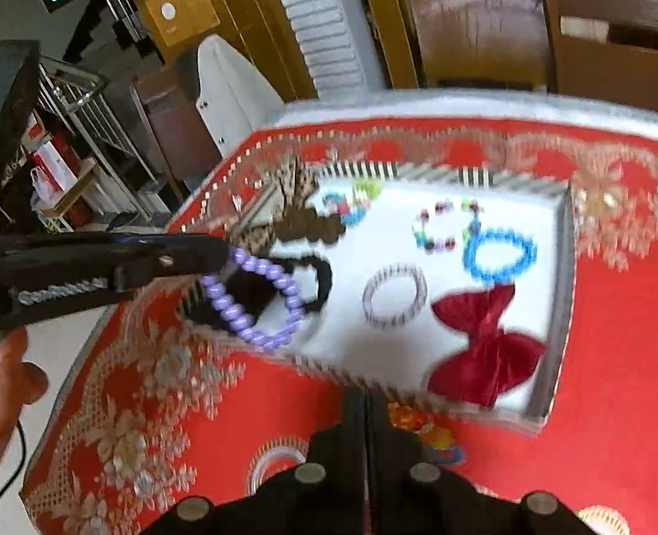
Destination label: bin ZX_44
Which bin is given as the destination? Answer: Bin ZX_44
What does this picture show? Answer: A gripper works over a table with a decorated red cloth, where a shallow white-bottomed box holds beaded bracelets, a bow and other small accessories.
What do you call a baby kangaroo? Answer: A baby kangaroo is called a joey.
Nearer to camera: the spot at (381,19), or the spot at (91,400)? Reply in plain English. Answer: That would be the spot at (91,400).
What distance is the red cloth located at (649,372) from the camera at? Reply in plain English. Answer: 0.193 m, roughly.
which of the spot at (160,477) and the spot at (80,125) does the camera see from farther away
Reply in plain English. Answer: The spot at (80,125) is the farther one.
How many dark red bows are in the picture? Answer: There is one dark red bow.
